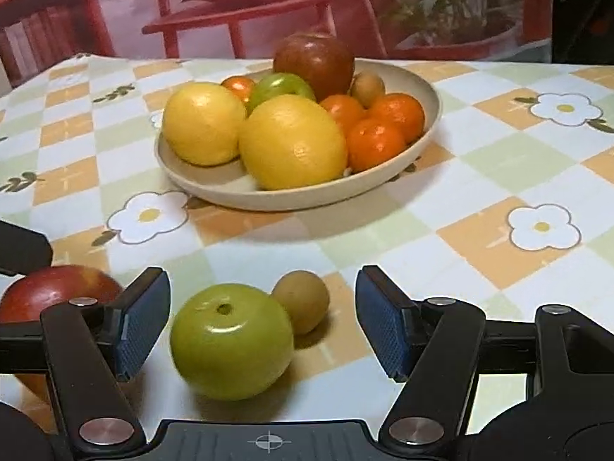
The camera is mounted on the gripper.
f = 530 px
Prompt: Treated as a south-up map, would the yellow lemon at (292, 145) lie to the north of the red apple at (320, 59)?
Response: Yes

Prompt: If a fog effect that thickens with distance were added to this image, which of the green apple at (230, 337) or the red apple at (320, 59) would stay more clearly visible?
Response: The green apple

